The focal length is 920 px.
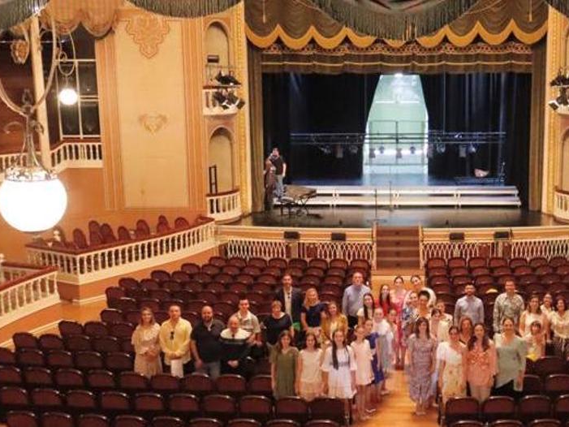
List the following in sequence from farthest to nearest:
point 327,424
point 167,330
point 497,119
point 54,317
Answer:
point 497,119
point 54,317
point 167,330
point 327,424

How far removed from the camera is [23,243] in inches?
742

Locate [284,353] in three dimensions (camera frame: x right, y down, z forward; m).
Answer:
(0.00, 1.41, 9.22)

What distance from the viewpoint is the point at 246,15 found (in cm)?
1971

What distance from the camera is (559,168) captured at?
786 inches

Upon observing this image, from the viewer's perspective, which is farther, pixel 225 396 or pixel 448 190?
pixel 448 190

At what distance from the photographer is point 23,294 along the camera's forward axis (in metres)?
13.7

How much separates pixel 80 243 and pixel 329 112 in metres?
9.59

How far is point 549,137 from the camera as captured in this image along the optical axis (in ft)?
65.6

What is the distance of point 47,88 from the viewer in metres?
5.72

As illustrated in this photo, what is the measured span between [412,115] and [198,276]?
12.0 metres

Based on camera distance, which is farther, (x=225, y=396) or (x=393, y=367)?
(x=393, y=367)

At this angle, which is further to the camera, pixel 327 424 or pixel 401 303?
pixel 401 303

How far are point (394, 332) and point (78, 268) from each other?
21.8ft

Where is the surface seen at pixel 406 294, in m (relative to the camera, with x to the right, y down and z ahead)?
(1.52, 1.01, 11.37)

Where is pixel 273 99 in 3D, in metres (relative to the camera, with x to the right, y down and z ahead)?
(-0.28, -2.82, 22.71)

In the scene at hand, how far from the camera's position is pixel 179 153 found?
63.4 feet

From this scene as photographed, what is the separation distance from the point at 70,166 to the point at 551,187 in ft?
34.2

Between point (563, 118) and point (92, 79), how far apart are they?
397 inches

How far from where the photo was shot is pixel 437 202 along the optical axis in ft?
68.6

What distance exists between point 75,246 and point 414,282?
6992 mm

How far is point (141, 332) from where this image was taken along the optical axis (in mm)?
10275

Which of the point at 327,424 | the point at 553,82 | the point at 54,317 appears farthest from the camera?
the point at 553,82
